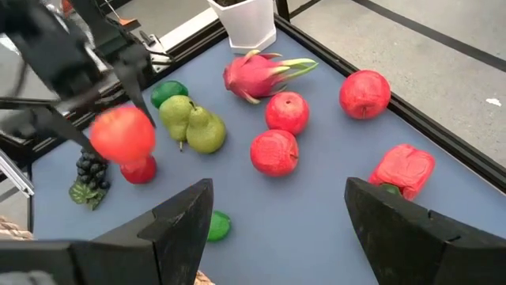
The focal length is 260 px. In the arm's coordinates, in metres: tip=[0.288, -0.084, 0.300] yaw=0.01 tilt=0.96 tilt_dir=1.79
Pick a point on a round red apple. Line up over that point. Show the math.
Round red apple: pixel (364, 94)
Spot straight below the gripper: (324, 271)
Error right in the picture ~ 0.102 m
Error up in the picture ~ 0.249 m
Picture right, in the arm's axes = (cos(yaw), sin(yaw)) = (cos(0.01), sin(0.01)) = (1.000, 0.010)
Picture up, in the arm's axes = (-sin(yaw), cos(yaw)) = (-0.010, 1.000)
Move = error right * picture right + error up * picture up = 0.102 * (1.000, 0.010) + 0.249 * (-0.010, 1.000) = (0.100, 0.250) m
Target = tip + move = (0.288, -0.084) + (0.100, 0.250) = (0.388, 0.166) m
Distance to move = sqrt(0.100**2 + 0.250**2) = 0.269 m
Lined up to begin with (within 0.02 m)? 0.269 >= 0.02, so no
